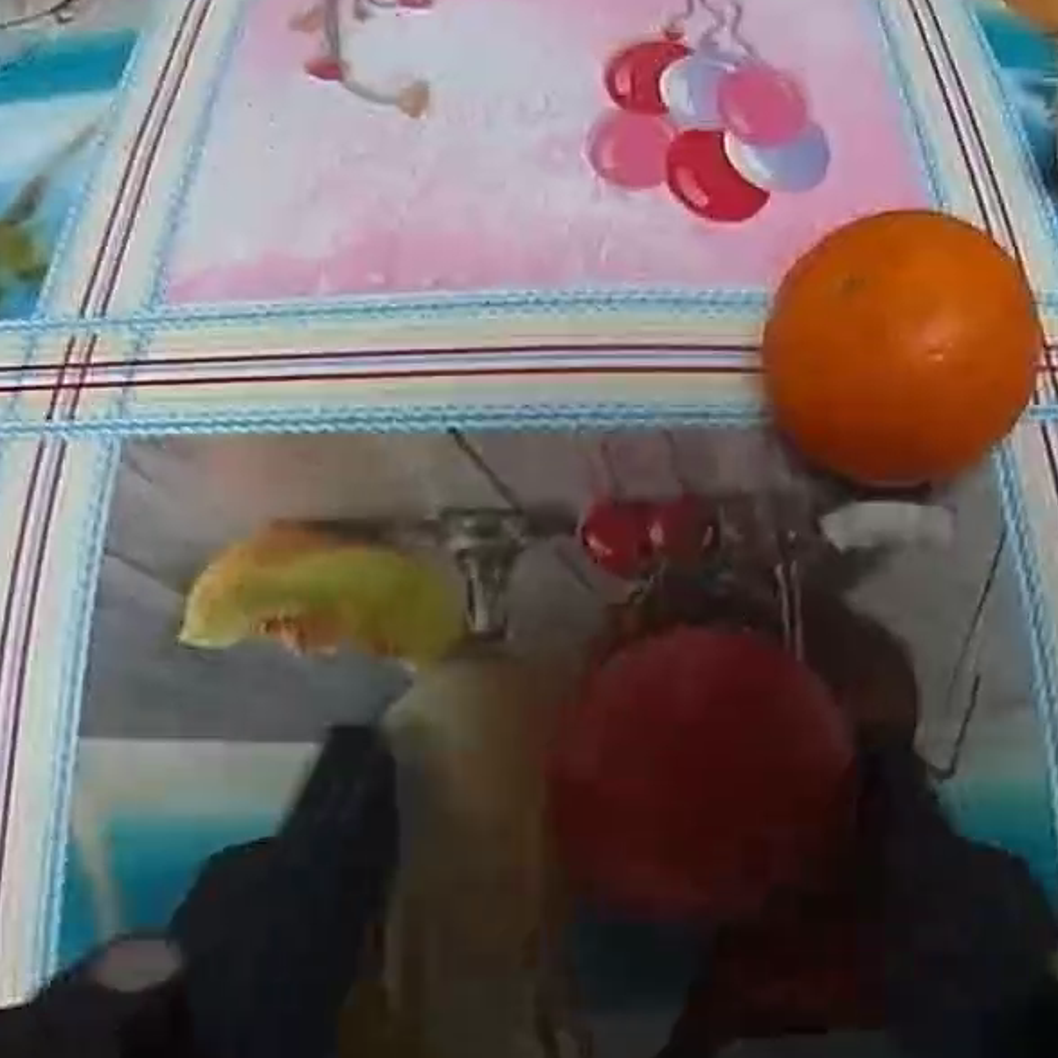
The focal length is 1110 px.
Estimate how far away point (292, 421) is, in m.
0.148
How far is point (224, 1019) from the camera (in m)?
0.072
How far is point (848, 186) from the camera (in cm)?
17.1
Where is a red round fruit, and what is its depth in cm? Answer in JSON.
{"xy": [700, 771], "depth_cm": 10.0}
